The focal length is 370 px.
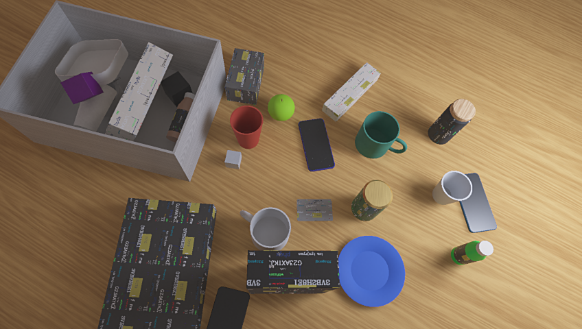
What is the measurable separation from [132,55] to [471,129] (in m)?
0.941

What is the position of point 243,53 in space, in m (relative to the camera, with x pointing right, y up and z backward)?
(-0.124, 0.292, -0.977)

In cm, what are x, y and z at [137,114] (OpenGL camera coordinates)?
(-32.8, 10.8, -79.4)

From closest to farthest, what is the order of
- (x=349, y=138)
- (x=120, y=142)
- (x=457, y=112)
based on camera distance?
(x=120, y=142) → (x=457, y=112) → (x=349, y=138)

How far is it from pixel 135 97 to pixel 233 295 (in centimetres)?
47.9

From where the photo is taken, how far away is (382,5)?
1160mm

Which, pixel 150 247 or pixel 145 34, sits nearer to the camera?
pixel 150 247

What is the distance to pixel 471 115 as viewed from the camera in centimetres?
86.3

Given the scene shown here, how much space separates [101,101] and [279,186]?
1.512 ft

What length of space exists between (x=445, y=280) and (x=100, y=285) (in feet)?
2.531

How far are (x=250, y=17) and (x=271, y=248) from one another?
699 millimetres

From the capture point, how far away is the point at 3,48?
1010 millimetres

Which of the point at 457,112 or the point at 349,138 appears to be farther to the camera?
the point at 349,138

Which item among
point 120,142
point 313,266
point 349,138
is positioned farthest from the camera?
point 349,138

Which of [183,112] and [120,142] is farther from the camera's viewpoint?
[183,112]

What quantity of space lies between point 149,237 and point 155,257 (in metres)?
0.045

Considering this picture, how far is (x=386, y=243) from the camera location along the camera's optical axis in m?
0.866

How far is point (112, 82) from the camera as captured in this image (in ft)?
3.052

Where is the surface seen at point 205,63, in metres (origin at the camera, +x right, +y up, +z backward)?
(-0.219, 0.260, -0.951)

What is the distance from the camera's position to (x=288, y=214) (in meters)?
0.891

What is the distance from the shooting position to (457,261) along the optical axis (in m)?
0.861

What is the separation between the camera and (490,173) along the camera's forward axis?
968mm

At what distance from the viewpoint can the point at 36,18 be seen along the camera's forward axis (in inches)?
41.51
